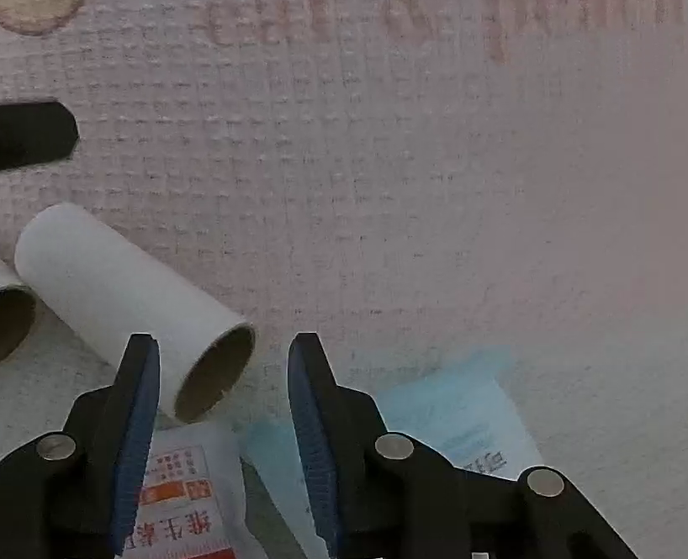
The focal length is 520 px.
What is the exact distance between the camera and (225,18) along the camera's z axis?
166mm

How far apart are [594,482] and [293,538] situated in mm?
127

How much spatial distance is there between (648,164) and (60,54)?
289 mm

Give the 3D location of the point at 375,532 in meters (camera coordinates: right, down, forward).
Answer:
(0.007, 0.039, 0.073)

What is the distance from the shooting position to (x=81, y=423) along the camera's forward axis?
9.0 centimetres

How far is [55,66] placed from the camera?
18.0 centimetres

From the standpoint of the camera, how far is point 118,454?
8.4 centimetres

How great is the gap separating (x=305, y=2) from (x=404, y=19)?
0.120ft

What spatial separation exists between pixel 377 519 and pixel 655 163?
0.794ft

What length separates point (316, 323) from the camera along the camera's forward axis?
0.251 metres

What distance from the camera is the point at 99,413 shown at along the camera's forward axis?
3.64 inches

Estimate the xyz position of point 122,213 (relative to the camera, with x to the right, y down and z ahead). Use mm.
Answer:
(-103, -30, 224)

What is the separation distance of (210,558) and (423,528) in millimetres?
121

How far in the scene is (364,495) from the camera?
0.259 feet

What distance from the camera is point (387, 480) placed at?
8.0 cm

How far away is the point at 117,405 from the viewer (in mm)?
94

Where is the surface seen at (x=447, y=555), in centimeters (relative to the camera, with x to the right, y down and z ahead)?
(1.6, 3.8, 6.3)
